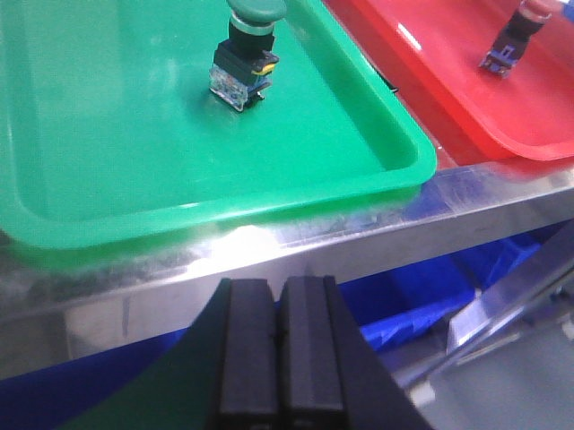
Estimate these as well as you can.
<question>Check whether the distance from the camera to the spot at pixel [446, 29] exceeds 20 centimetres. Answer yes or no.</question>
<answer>Yes.</answer>
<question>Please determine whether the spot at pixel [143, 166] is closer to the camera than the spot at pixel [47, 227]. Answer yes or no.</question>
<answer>No.</answer>
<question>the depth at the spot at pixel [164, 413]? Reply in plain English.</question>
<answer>Looks like 6.6 centimetres.</answer>
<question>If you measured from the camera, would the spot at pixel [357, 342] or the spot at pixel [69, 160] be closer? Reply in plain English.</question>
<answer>The nearer one is the spot at pixel [357, 342].</answer>
